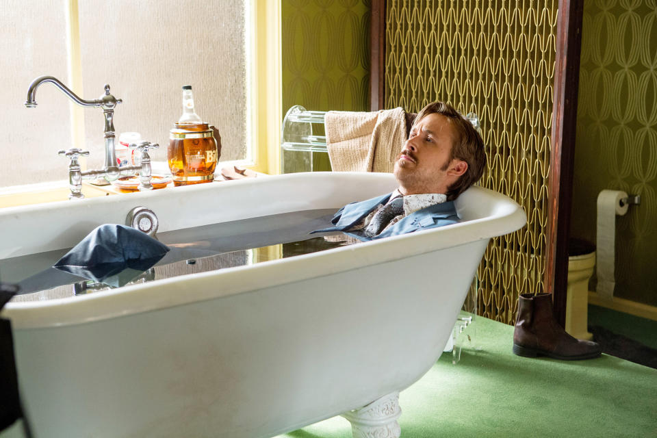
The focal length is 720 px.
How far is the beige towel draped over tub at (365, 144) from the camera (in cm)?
263.5
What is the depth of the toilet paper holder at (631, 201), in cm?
305.9
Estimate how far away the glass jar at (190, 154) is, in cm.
240.6
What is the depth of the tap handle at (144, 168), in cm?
237.3
